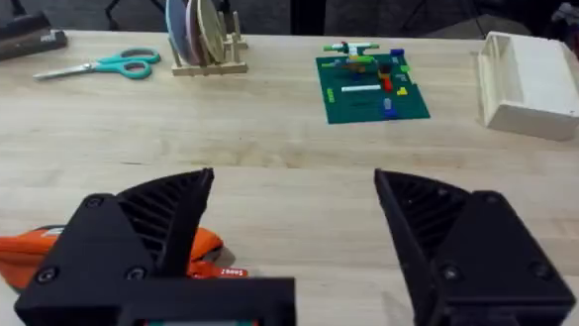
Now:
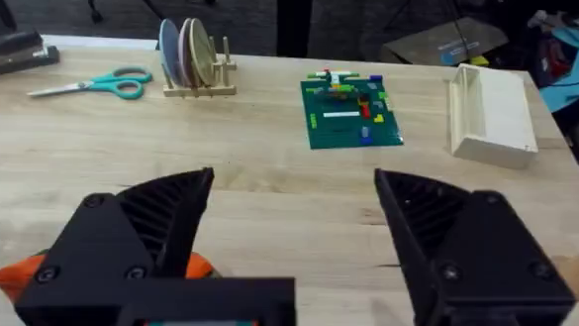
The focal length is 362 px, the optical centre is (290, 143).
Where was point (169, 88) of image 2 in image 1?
[178, 66]
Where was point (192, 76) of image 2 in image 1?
[201, 53]
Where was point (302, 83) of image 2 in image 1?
[317, 59]
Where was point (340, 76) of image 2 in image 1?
[359, 48]
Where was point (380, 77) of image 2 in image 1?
[401, 51]
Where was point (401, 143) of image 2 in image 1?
[427, 115]
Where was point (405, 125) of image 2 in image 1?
[431, 98]
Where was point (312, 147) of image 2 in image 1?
[330, 121]
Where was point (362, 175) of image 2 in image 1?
[384, 150]
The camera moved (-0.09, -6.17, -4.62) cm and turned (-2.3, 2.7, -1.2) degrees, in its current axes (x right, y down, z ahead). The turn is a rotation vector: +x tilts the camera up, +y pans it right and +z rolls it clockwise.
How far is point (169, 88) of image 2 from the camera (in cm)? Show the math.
Match in image 1: (178, 66)
Lens distortion: small
Without the rotation = (178, 66) rotated by (2.3, -2.7, 1.2) degrees = (160, 47)
Shift in y = 47 - 88 = -41 px
Pixels from centre = 47 - 143 = -96 px
Depth = (focal length × move down - pixels from centre × move ahead) / shift = (362 × (-6.17) - (-96) × (-4.62)) / (-41) = (-2233.54 - 443.52) / (-41) = -2677.06 / (-41) = 65.3 cm
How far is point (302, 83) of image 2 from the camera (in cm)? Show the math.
Match in image 1: (317, 59)
Lens distortion: small
Without the rotation = (317, 59) rotated by (2.3, -2.7, 1.2) degrees = (302, 44)
Shift in y = 44 - 83 = -39 px
Pixels from centre = 44 - 143 = -99 px
Depth = (focal length × move down - pixels from centre × move ahead) / shift = (362 × (-6.17) - (-99) × (-4.62)) / (-39) = (-2233.54 - 457.38) / (-39) = -2690.92 / (-39) = 69.0 cm
